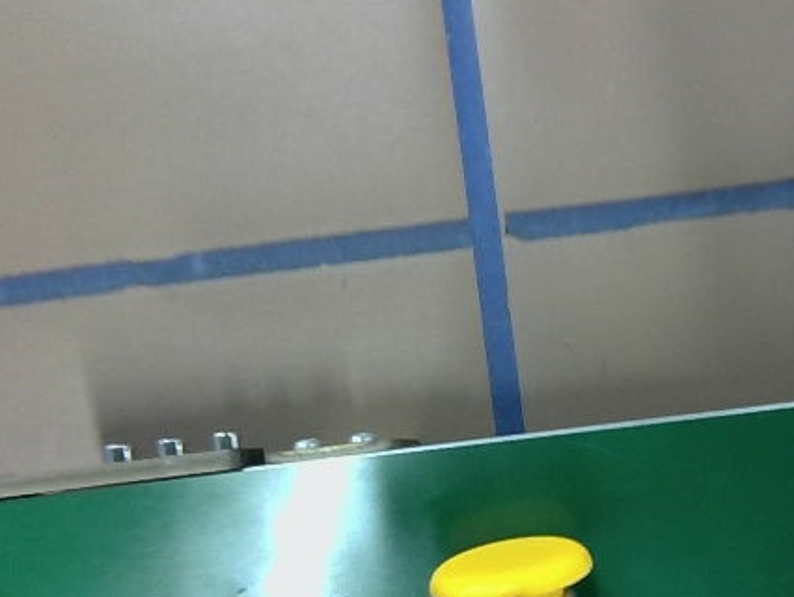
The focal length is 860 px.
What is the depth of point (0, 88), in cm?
29.2
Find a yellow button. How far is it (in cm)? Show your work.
Pixel: (509, 579)
Endpoints: (431, 595), (591, 563)
Apparent size = √((591 - 431)² + (595 - 563)²) = 163 px
Actual size ≈ 4.1 cm
Distance = focal length × actual size / apparent size = 860 × 4.1 / 163 = 21.6 cm
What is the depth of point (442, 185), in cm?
29.4
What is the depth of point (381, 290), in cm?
29.4
